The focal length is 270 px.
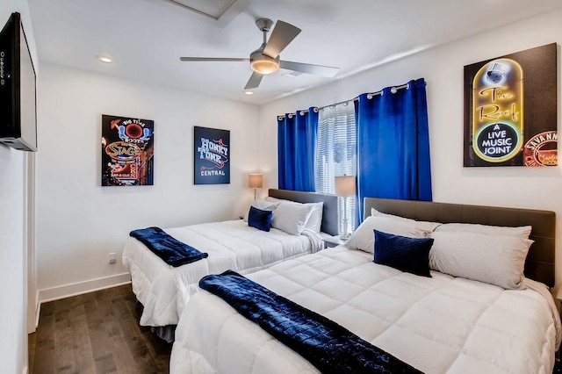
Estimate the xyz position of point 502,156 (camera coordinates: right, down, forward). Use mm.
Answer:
(1950, -266, 2410)

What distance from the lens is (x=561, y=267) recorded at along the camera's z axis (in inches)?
85.4

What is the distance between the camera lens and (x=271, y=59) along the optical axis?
230 cm

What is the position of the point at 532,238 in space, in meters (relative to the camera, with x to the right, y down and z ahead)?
(2.03, 0.41, 2.21)

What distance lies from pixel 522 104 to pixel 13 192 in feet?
12.0

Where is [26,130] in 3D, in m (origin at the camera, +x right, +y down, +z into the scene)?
(-1.20, -0.27, 1.29)

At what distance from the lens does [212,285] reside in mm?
1850

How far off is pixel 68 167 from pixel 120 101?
107 centimetres

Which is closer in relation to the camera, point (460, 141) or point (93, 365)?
point (93, 365)

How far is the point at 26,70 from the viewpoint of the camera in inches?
51.9

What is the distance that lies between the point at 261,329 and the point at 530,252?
2.30 m

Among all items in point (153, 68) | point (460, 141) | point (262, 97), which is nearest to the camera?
point (460, 141)

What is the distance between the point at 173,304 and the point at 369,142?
273 centimetres

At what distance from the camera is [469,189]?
264 cm

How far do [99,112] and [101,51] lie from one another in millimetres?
911

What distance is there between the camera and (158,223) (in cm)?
406

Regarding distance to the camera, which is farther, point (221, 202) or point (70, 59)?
point (221, 202)

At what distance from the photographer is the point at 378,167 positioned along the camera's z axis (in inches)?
130

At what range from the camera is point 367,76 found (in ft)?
11.3

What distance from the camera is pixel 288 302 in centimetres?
166

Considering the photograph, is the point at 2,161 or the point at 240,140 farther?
the point at 240,140

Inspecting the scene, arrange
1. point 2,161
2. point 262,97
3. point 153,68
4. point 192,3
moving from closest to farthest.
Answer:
point 2,161
point 192,3
point 153,68
point 262,97

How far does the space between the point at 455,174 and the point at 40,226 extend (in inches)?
182
